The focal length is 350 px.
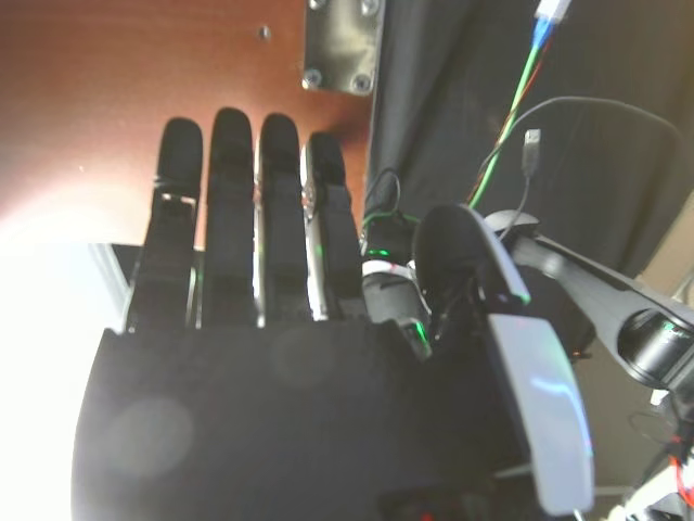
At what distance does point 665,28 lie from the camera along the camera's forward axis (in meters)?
0.624

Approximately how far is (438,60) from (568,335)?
1.017 meters

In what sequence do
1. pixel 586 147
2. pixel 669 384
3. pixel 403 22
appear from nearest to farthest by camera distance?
pixel 669 384
pixel 403 22
pixel 586 147

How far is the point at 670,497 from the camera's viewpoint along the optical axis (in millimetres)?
264

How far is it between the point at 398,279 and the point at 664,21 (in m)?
0.814

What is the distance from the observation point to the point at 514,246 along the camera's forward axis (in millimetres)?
536

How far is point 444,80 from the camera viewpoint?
0.640 m

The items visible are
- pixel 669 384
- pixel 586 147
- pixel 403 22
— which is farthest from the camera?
pixel 586 147

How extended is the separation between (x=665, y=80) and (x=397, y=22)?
609 millimetres

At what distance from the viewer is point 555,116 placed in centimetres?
73.2

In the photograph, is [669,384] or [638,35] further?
[638,35]

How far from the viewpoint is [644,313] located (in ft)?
1.266

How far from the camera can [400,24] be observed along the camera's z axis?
0.574 m

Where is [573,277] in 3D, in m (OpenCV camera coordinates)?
(0.315, -0.003, 0.476)

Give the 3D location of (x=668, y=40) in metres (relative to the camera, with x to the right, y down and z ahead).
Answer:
(0.643, -0.480, 0.638)

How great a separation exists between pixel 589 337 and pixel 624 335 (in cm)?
95.6

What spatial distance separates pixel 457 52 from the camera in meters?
0.608

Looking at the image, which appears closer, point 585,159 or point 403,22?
point 403,22

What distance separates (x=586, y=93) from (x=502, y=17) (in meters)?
0.272

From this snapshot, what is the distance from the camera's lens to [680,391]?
0.345 meters

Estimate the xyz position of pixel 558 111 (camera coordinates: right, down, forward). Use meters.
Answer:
(0.455, -0.364, 0.724)

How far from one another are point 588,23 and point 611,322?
58.8 cm

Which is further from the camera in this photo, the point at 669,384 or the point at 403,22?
the point at 403,22
